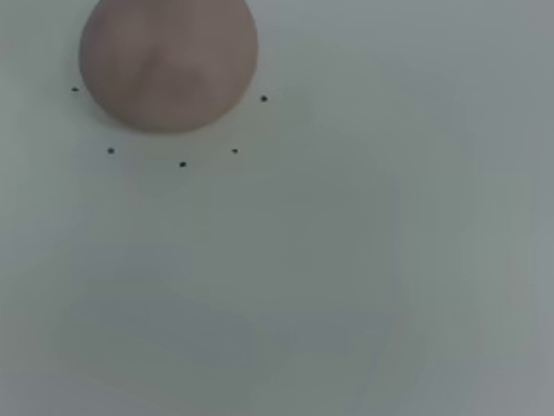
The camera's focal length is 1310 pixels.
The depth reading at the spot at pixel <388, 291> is 45.7 cm.
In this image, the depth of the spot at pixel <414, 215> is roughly 48.0 cm.
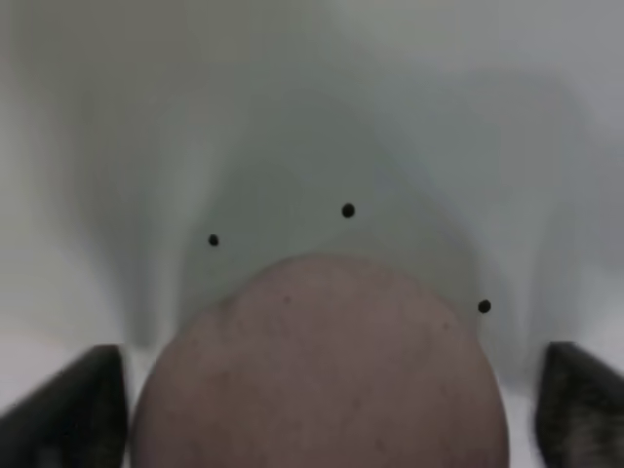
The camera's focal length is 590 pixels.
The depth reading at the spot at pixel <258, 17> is 13.6 cm.
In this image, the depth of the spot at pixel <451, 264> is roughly 14.1 cm.
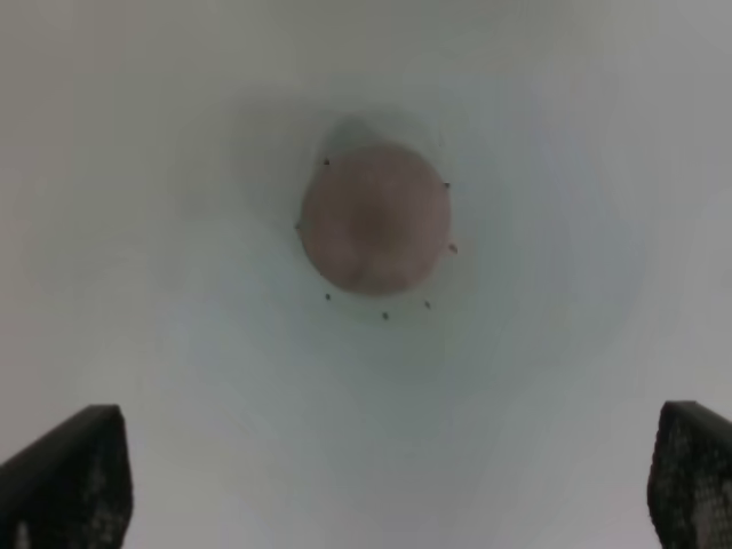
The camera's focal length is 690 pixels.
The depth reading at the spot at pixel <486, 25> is 38.4 cm.
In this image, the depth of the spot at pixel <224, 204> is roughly 36.3 cm.
